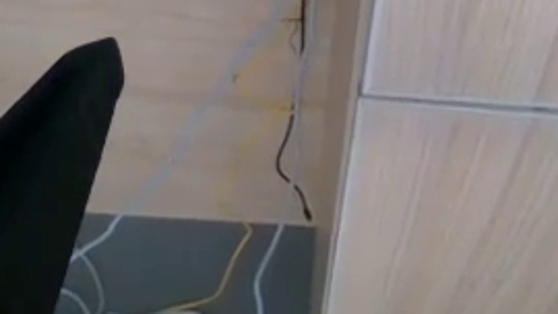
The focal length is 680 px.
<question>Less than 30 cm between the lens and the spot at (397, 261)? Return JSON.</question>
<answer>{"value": false}</answer>
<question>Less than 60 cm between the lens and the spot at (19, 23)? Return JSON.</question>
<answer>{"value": false}</answer>
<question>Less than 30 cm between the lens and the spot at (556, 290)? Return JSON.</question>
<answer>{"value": false}</answer>
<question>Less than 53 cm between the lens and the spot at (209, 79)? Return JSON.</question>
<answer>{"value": false}</answer>
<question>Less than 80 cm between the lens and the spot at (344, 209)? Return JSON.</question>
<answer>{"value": true}</answer>
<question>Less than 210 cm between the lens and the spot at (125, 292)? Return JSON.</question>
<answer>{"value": true}</answer>
